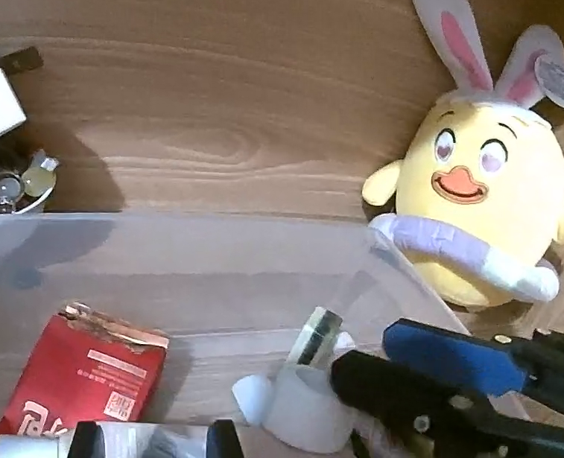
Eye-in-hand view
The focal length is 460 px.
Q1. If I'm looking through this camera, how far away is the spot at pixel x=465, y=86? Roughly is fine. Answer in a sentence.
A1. From the lens, the spot at pixel x=465, y=86 is about 0.38 m away.

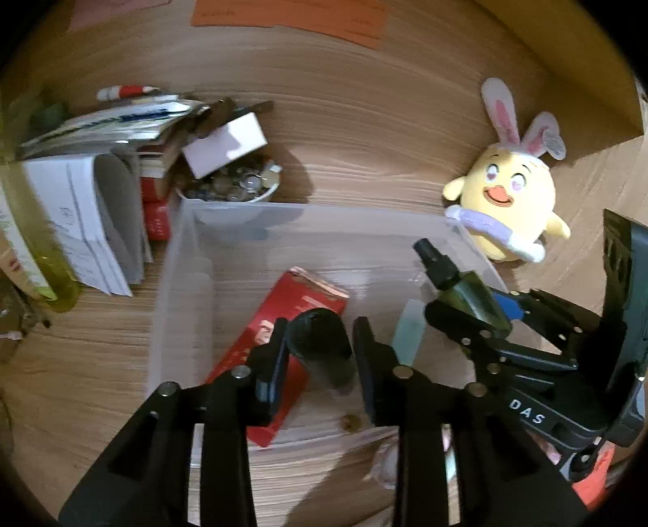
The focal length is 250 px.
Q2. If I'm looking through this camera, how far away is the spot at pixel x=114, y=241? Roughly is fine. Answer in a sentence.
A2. From the lens, the spot at pixel x=114, y=241 is about 0.13 m away.

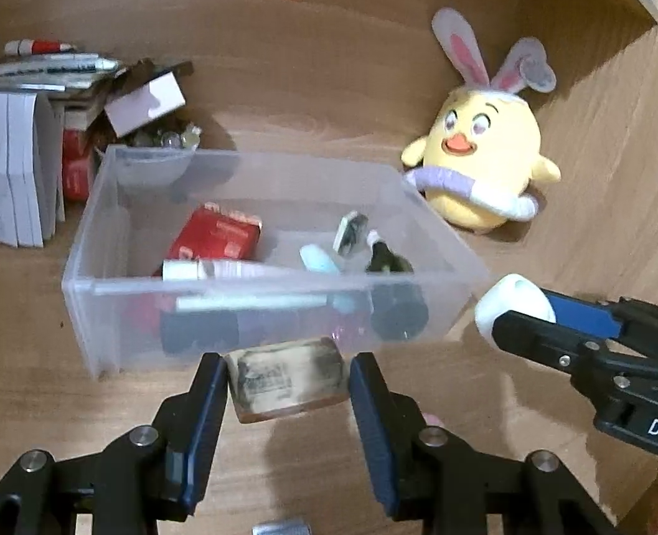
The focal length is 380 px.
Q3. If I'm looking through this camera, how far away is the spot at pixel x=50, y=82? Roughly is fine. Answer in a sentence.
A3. From the lens, the spot at pixel x=50, y=82 is about 0.20 m away.

